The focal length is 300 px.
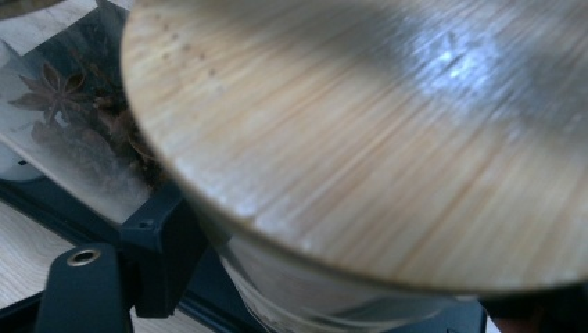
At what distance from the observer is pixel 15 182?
0.638 feet

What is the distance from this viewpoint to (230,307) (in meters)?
0.162

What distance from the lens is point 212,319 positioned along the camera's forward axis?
161 mm

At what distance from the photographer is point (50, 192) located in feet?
0.642

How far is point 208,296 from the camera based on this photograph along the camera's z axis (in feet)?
0.543

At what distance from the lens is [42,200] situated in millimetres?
192

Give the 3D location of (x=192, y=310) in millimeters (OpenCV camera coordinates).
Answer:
(-56, 79, 165)

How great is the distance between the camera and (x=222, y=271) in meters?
0.173

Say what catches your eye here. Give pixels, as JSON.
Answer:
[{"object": "short jar", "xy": [278, 282]}, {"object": "broad wooden lid", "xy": [361, 139]}]

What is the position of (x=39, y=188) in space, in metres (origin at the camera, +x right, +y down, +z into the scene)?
(-0.167, 0.014, 0.196)

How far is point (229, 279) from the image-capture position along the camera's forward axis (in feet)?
0.558
